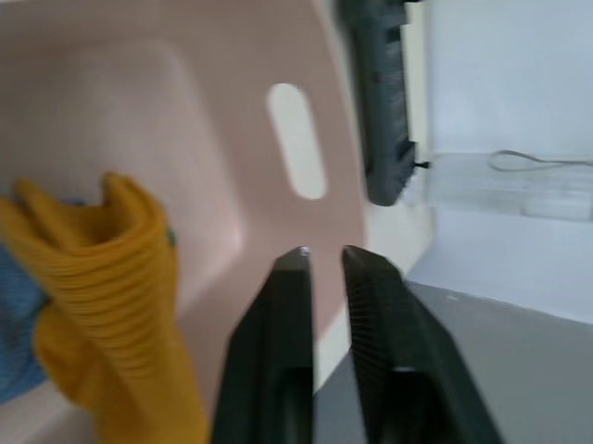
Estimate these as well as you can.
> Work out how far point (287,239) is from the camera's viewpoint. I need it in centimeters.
23.8 centimeters.
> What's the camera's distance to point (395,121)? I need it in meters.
0.375 meters.
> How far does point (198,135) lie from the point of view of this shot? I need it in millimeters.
218 millimeters.
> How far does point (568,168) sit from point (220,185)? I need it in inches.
13.8 inches.
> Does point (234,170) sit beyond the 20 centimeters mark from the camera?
Yes.
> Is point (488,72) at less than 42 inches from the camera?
Yes.
